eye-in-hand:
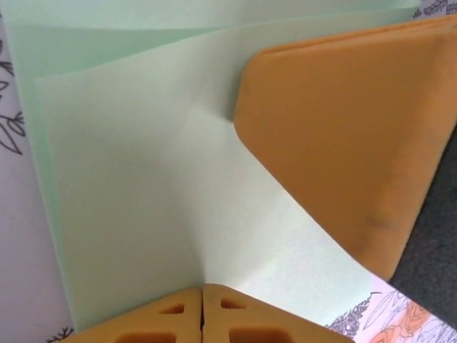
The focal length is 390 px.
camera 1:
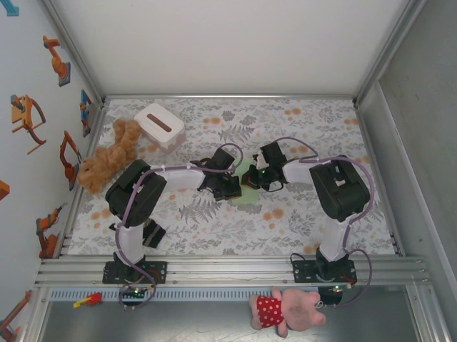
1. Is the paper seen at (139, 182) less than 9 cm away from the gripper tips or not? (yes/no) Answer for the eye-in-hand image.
yes
